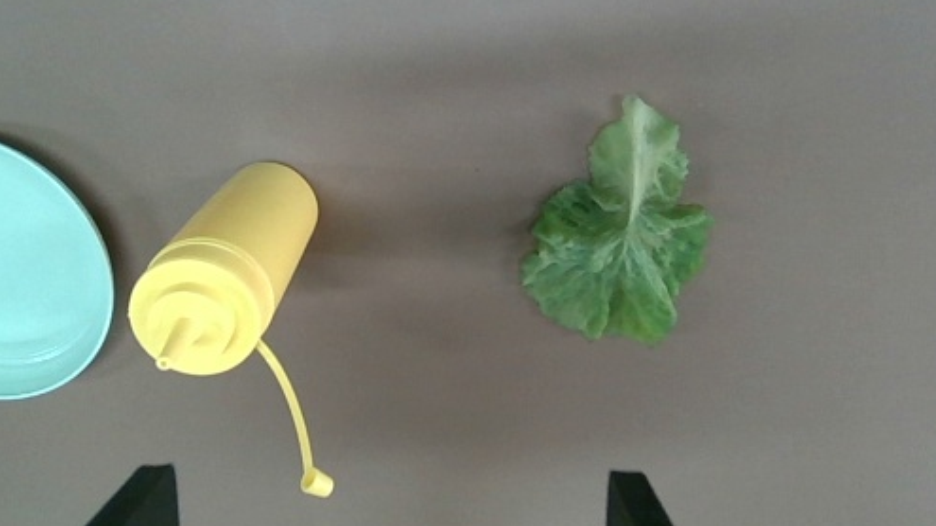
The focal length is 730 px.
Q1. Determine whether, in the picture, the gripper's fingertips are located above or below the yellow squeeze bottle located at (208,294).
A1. Below

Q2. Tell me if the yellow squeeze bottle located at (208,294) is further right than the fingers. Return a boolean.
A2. False

